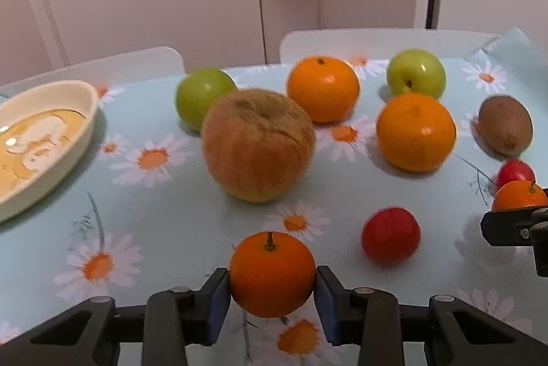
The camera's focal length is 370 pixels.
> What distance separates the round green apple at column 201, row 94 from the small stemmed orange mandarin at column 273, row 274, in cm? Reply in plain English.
The distance is about 18.2 cm.
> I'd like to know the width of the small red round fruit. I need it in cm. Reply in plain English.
Something like 3.4 cm.
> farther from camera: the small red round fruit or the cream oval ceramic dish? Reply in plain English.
The cream oval ceramic dish is further.
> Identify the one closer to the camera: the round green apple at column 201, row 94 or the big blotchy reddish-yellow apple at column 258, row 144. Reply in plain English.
That would be the big blotchy reddish-yellow apple.
